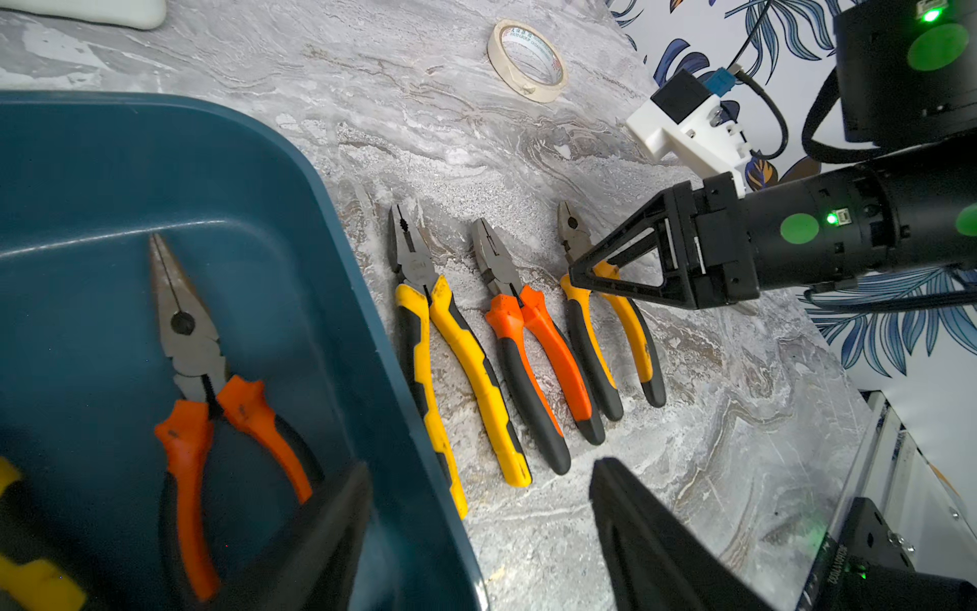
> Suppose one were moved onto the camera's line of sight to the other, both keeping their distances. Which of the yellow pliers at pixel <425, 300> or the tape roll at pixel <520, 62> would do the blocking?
The yellow pliers
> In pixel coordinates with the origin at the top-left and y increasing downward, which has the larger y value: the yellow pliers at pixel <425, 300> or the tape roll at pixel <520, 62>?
The yellow pliers
